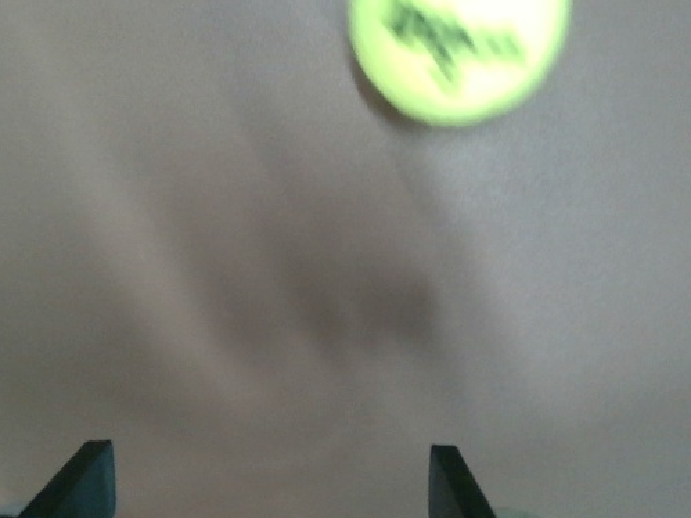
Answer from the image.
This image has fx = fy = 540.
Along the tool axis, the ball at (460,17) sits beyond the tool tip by 3 cm.
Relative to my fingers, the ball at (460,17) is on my right.
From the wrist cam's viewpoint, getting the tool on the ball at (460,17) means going up.
